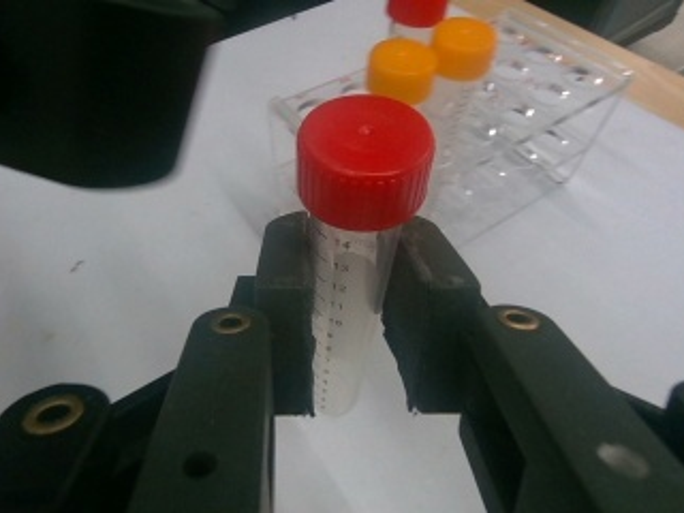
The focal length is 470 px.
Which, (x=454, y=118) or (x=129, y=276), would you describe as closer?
(x=454, y=118)

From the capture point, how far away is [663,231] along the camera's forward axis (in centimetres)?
26.6

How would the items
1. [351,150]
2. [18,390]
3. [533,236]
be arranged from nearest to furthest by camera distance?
1. [351,150]
2. [18,390]
3. [533,236]

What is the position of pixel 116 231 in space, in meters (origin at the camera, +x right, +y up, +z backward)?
(-0.123, 0.013, -0.246)

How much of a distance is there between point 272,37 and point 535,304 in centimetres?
28.9

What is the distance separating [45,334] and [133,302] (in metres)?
0.041

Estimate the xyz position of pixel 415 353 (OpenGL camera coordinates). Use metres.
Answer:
(0.013, -0.017, -0.082)

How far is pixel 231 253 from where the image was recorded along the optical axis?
0.794 ft

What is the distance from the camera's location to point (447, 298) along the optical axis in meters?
0.077

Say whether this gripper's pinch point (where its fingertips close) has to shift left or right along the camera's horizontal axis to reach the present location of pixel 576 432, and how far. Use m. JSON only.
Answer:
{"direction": "right", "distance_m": 0.024}

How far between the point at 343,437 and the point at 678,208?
23.4 centimetres

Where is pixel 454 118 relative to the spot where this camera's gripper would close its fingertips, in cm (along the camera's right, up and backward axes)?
(3.8, 5.5, -5.5)

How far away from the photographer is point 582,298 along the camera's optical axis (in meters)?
0.237

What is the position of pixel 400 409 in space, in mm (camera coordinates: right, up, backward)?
(24, -65, -198)

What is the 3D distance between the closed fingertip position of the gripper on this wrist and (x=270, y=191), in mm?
169

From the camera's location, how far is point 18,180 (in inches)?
10.38

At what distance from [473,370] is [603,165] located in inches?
10.68

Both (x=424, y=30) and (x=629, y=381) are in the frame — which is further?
(x=629, y=381)

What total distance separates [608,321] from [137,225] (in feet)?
0.804

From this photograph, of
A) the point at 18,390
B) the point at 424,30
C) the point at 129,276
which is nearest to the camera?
the point at 424,30

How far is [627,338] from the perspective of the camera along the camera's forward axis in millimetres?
224

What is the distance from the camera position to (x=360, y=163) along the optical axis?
0.060 meters

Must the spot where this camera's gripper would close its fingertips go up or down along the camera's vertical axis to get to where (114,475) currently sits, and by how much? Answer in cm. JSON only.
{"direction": "down", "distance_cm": 2.0}

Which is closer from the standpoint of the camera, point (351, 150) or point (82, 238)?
point (351, 150)

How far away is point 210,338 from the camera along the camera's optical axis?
0.221 feet

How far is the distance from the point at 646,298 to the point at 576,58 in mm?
124

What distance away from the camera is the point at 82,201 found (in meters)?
0.257
